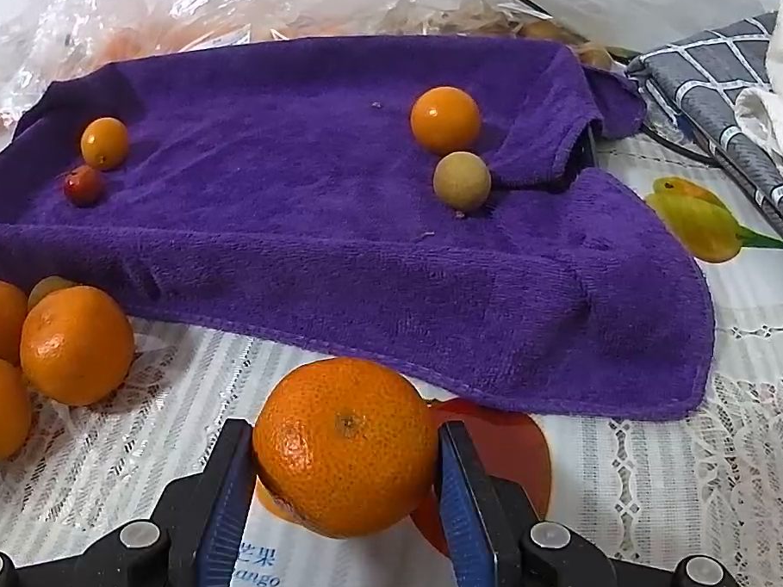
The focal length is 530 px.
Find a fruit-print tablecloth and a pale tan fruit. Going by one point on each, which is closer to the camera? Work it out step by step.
Fruit-print tablecloth: at (723, 490), depth: about 11.6 cm
Pale tan fruit: at (461, 179), depth: about 20.1 cm
Compare the depths: 11.6 < 20.1
Closer to the camera: fruit-print tablecloth
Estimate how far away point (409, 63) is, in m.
0.297
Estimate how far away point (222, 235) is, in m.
0.168
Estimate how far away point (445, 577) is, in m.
0.118
